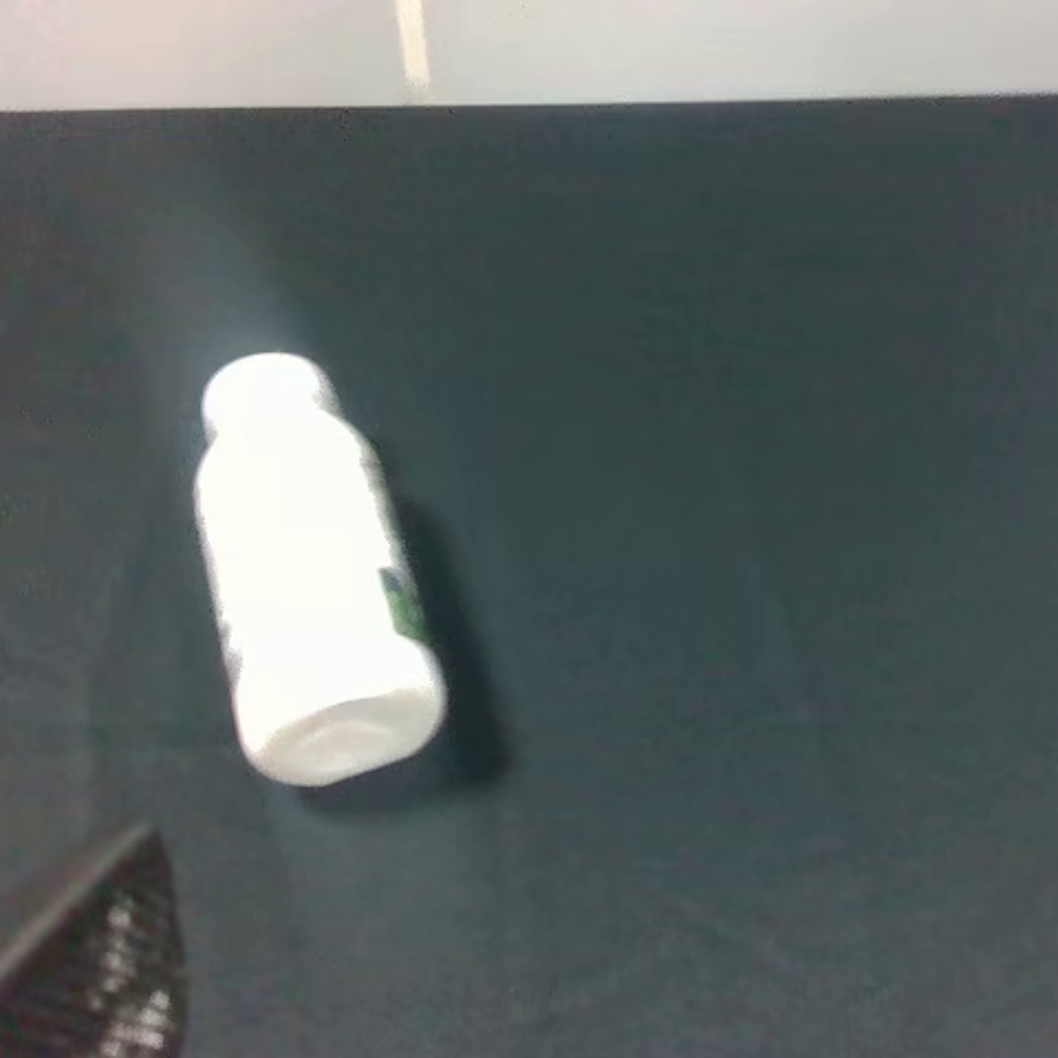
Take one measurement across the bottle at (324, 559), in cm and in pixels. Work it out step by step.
Actual size ≈ 5.9 cm
Opposite edges: (212, 592), (401, 538)
Apparent size = √((401 − 212)² + (592 − 538)²) = 197 px
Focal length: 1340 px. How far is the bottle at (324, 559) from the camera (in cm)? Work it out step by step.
Depth = focal length × actual size ÷ apparent size = 1340 × 5.9 ÷ 197 = 40.1 cm
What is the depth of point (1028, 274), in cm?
57.4
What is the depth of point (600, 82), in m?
0.666
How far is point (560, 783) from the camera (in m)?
0.408
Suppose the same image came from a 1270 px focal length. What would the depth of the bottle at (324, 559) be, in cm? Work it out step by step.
Depth = focal length × actual size ÷ apparent size = 1270 × 5.9 ÷ 197 = 38.0 cm
